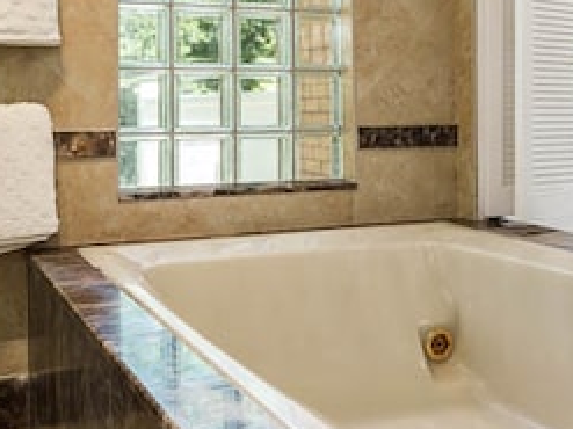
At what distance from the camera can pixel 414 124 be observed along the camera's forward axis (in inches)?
123

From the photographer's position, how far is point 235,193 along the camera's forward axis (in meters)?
2.89

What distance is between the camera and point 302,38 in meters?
3.02

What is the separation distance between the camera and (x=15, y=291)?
267cm

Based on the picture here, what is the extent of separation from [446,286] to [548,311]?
42cm

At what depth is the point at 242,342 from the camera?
251cm

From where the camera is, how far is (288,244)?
2.68 meters

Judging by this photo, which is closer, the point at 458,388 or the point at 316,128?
the point at 458,388

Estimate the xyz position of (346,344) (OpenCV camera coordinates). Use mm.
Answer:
(175, 361, 2573)

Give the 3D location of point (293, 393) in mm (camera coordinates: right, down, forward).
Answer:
(26, 481, 2519)

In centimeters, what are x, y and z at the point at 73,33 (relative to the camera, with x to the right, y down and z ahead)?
(-61, -53, 262)

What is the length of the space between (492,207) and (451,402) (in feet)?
2.77

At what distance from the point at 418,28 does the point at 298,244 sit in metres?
0.95

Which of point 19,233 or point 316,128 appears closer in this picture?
point 19,233

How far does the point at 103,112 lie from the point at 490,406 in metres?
1.39

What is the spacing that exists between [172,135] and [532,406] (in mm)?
1348

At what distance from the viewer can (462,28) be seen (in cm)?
310

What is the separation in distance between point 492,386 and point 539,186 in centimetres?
92

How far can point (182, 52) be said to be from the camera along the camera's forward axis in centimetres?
284

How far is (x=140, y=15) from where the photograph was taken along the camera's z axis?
278 cm

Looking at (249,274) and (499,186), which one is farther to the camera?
(499,186)
